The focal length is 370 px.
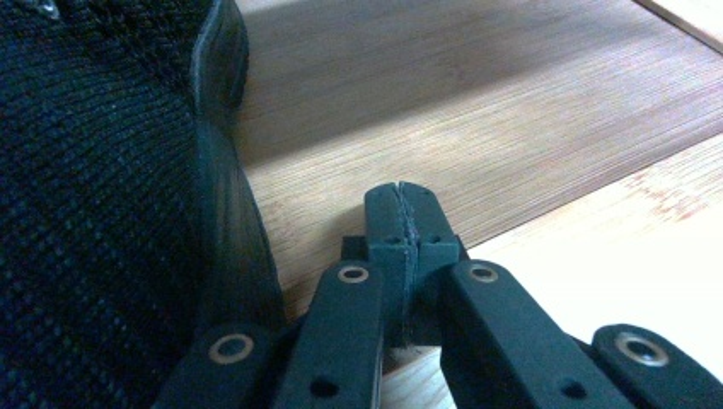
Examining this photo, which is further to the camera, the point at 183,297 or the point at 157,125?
the point at 157,125

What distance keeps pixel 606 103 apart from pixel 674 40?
59mm

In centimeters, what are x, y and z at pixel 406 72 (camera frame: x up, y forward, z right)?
(5.6, 15.7, 1.9)

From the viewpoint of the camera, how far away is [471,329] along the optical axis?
60mm

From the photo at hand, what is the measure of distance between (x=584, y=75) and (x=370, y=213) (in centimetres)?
12.6

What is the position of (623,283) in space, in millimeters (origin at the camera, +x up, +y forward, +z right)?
(-23, 109, 78)

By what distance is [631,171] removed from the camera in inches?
4.99

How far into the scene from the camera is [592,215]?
118mm

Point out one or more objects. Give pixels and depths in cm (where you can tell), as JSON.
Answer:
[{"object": "black knitted shoe", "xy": [94, 212]}, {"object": "wooden shelf board", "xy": [476, 109], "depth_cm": 14.4}]

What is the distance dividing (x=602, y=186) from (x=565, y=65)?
0.063 m

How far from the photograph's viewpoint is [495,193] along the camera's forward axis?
123 millimetres

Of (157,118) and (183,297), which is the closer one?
(183,297)

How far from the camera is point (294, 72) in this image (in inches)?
6.21

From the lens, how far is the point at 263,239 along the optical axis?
0.370 ft

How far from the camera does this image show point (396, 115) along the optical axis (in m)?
0.143

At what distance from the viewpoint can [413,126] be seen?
0.459ft
